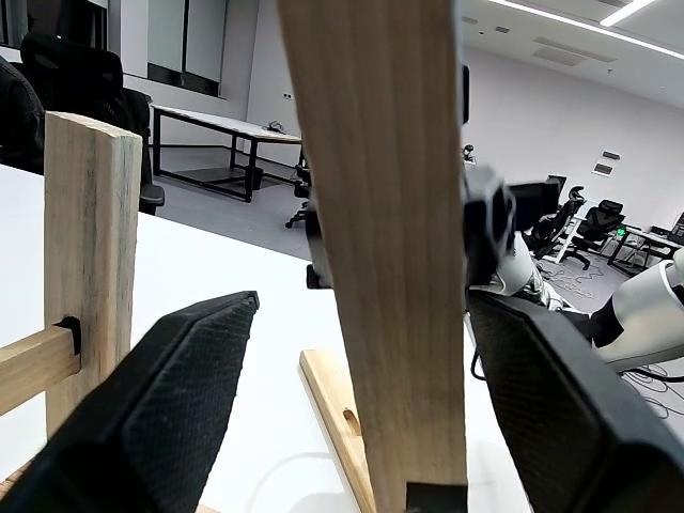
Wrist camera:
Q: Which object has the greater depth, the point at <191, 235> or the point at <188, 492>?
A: Checking the point at <191, 235> against the point at <188, 492>, the farther from the camera turns out to be the point at <191, 235>.
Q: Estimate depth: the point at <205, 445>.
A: The point at <205, 445> appears at a camera distance of 2.8 inches.
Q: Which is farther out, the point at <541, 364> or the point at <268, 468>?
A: Of the two, the point at <541, 364> and the point at <268, 468>, the farther is the point at <268, 468>.
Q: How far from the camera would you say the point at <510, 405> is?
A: The distance between the lens and the point at <510, 405> is 3.1 inches.
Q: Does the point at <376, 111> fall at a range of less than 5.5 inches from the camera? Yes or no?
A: Yes
